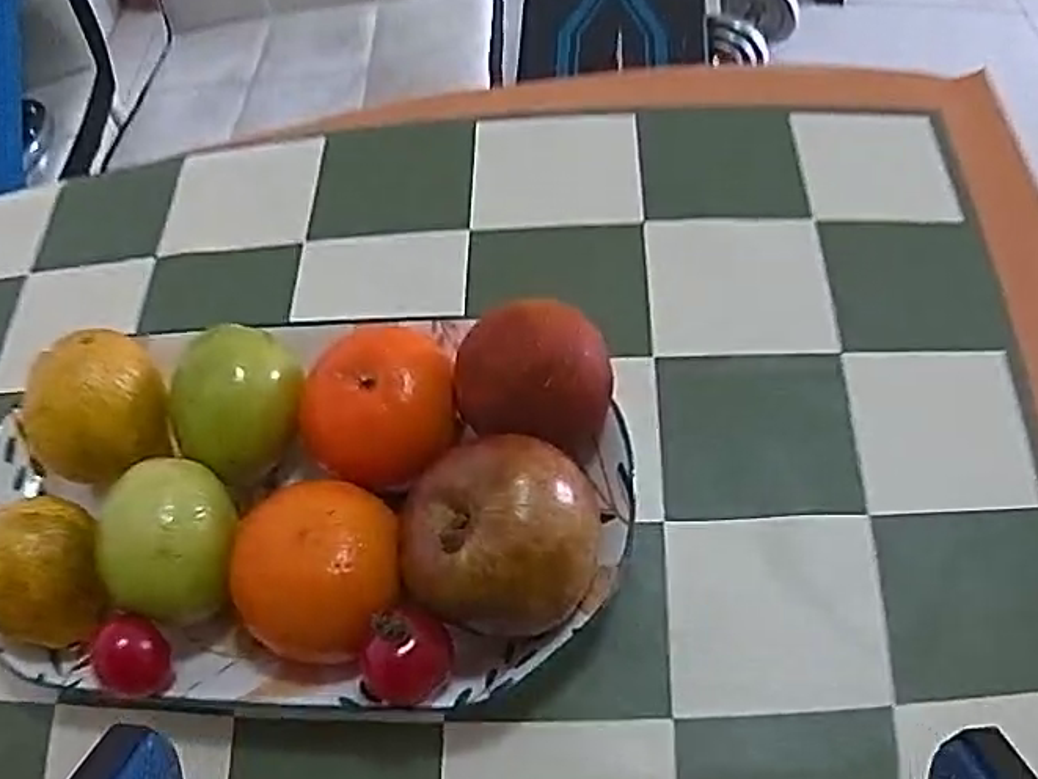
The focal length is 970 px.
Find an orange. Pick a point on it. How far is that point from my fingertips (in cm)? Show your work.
Where the fingertips would meet: pixel (557, 734), depth ≈ 12.9 cm
Orange: pixel (316, 570), depth ≈ 30.6 cm
Ahead = object depth − fingertip depth = 30.6 − 12.9 = 17.7 cm
Right of the fingertips ≈ -7.6 cm
Down from the fingertips ≈ -0.3 cm
Straight-line distance = √(ahead² + right² + down²) = √(17.7² + (-7.6)² + (-0.3)²) = 19.3 cm
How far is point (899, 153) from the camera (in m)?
0.45
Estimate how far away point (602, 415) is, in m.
0.34
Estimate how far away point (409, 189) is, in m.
0.46
